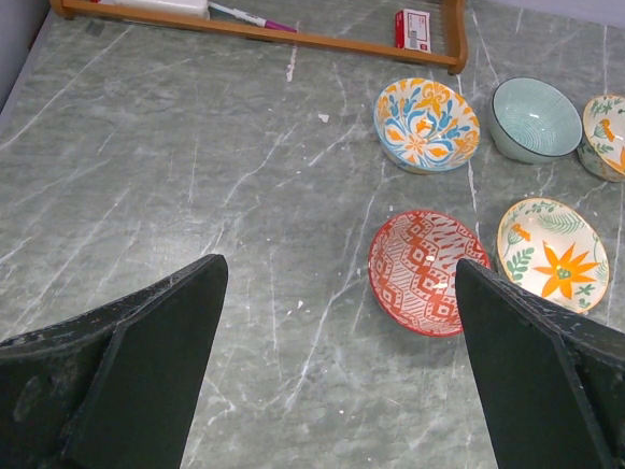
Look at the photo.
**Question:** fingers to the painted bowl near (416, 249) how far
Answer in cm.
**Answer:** around 29.1 cm

